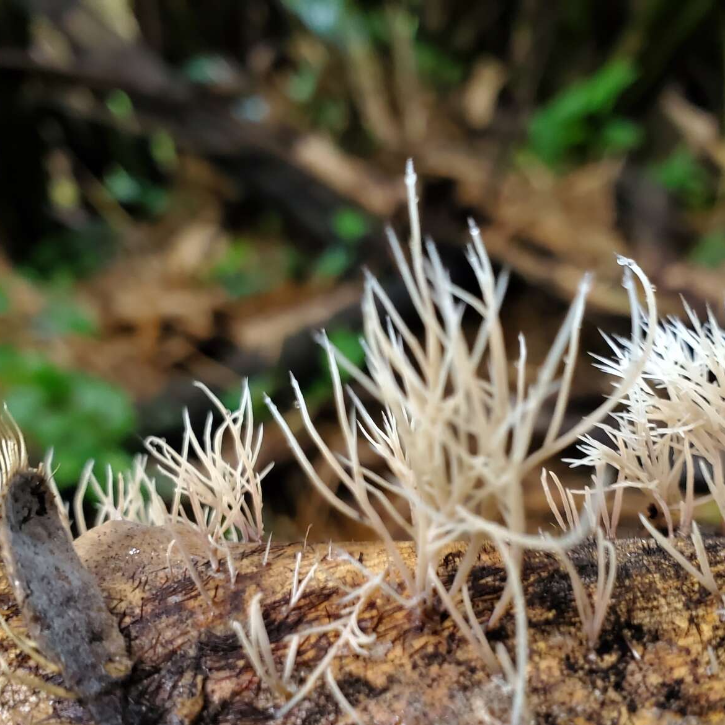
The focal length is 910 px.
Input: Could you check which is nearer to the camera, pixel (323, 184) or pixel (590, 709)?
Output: pixel (590, 709)
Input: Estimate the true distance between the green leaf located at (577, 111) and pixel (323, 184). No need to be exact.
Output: about 120 mm
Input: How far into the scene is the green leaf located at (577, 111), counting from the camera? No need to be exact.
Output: about 407 mm
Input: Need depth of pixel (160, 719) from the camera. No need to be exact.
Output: about 143 mm
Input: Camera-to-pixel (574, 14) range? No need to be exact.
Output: about 440 mm
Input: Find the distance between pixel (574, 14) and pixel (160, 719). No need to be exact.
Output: about 411 mm
